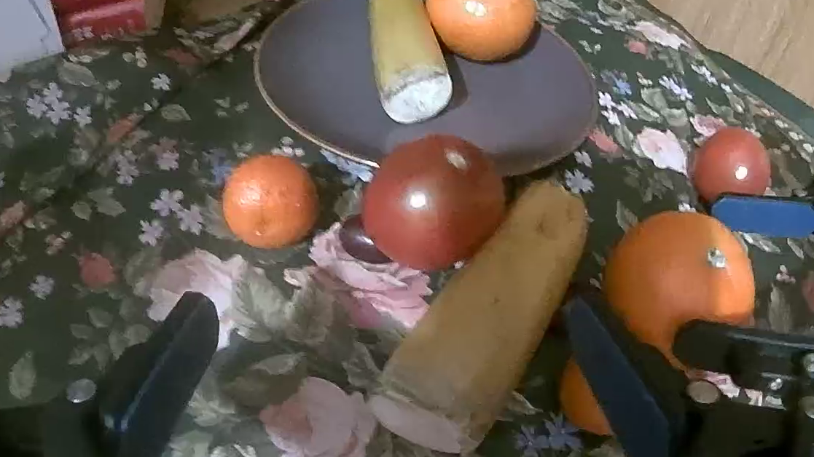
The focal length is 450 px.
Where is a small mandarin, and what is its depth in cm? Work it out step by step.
Position in the image: (269, 201)
Edges: (222, 203), (320, 199)
Size in the image = sqrt((320 - 222)**2 + (203 - 199)**2) = 98 px
True size ~ 3.7 cm
Depth = focal length * true size / size in the image = 450 * 3.7 / 98 = 17.0 cm
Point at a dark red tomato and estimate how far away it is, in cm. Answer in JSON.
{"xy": [433, 201], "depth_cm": 13.7}
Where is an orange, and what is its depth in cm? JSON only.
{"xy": [481, 12], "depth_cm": 24.1}
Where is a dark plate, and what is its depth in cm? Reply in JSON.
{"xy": [539, 96], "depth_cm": 25.1}
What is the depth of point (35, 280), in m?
0.139
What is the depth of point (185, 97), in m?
0.234
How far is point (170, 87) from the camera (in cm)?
22.8
